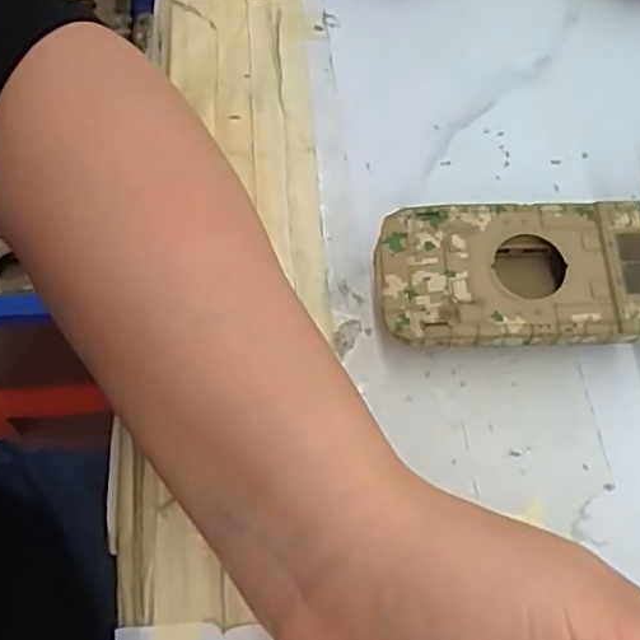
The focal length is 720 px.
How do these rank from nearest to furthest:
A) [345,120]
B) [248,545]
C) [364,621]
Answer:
[364,621] < [248,545] < [345,120]

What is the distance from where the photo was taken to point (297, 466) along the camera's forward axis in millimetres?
172

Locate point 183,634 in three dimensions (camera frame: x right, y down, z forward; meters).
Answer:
(-0.040, 0.091, 0.227)

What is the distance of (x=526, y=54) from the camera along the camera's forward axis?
308 mm

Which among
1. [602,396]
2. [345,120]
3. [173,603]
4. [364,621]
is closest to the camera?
[364,621]

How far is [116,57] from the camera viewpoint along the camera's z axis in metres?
0.25

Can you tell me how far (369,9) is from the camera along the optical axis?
318 millimetres

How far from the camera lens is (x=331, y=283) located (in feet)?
0.89

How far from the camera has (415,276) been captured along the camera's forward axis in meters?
0.25

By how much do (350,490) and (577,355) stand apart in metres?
0.13

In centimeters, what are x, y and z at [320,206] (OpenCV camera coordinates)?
(0.0, -4.5, 28.3)

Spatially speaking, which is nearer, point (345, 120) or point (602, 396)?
point (602, 396)

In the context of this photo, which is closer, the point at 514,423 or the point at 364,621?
the point at 364,621

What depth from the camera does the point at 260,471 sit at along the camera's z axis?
177 millimetres

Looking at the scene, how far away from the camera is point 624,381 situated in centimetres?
25.5

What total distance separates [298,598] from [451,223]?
0.14 metres

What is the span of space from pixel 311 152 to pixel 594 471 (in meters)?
0.16

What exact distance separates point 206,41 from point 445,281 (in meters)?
0.16

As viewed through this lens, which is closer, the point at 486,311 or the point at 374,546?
the point at 374,546

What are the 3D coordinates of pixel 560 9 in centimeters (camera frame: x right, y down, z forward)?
(11.1, -14.4, 31.5)

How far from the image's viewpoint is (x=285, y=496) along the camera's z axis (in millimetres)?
172

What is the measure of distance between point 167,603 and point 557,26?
0.28 m

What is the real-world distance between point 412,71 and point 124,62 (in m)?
0.12
